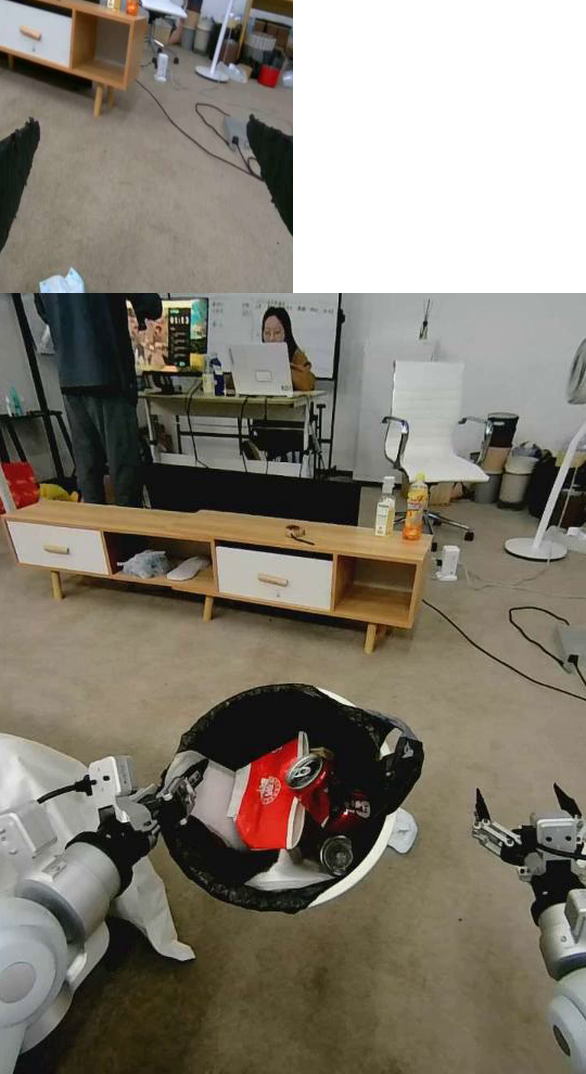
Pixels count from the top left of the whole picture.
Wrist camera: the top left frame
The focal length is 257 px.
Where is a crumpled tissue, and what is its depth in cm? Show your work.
Location: (62, 284)
Edges: (39, 282), (83, 282)
Span in pixels = 83 - 39 = 44 px
True span ≈ 9.6 cm
Depth = focal length · true span / span in pixels = 257 · 9.6 / 44 = 56.1 cm
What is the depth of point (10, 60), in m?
1.654
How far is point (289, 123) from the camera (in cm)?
185.1
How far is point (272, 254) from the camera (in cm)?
77.6
